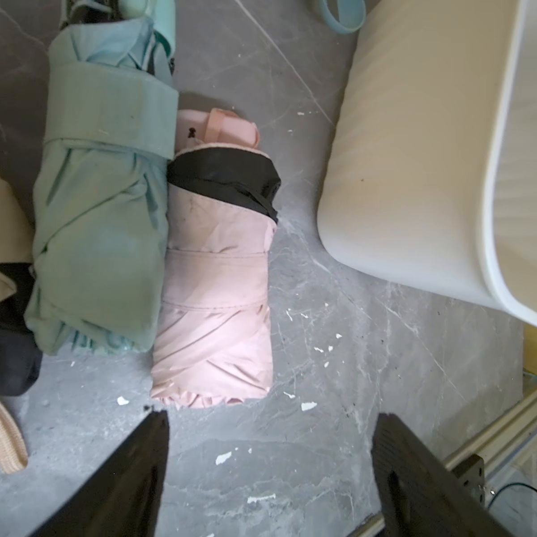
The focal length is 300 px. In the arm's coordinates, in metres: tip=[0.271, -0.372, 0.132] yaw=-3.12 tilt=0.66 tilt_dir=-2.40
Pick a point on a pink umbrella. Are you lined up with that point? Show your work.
Pink umbrella: pixel (217, 297)
Going straight down, the gripper lands at: (196, 356)
Gap right in the picture ≈ 0.011 m
Gap up in the picture ≈ 0.029 m
Picture right, in the arm's axes = (cos(yaw), sin(yaw)) = (cos(-3.12), sin(-3.12)) = (-1.000, -0.022)
Picture up, in the arm's axes = (-sin(yaw), cos(yaw)) = (0.022, -1.000)
Move = gap right · picture right + gap up · picture up = 0.011 · (-1.000, -0.022) + 0.029 · (0.022, -1.000) = (-0.010, -0.029) m
New position = tip + move = (0.271, -0.372) + (-0.010, -0.029) = (0.261, -0.401) m
Distance to move = √((-0.010)² + (-0.029)²) = 0.031 m
Lined up (within 0.02 m)? 0.031 ≥ 0.02, so no
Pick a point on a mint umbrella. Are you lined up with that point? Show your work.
Mint umbrella: pixel (100, 223)
Going straight down, the gripper lands at: (196, 356)
Gap right in the picture ≈ -0.043 m
Gap up in the picture ≈ 0.064 m
Picture right, in the arm's axes = (cos(yaw), sin(yaw)) = (cos(-3.12), sin(-3.12)) = (-1.000, -0.022)
Picture up, in the arm's axes = (-sin(yaw), cos(yaw)) = (0.022, -1.000)
Move = gap right · picture right + gap up · picture up = -0.043 · (-1.000, -0.022) + 0.064 · (0.022, -1.000) = (0.044, -0.063) m
New position = tip + move = (0.271, -0.372) + (0.044, -0.063) = (0.315, -0.435) m
Distance to move = √(0.044² + (-0.063)²) = 0.077 m
Lined up (within 0.02 m)? 0.077 ≥ 0.02, so no
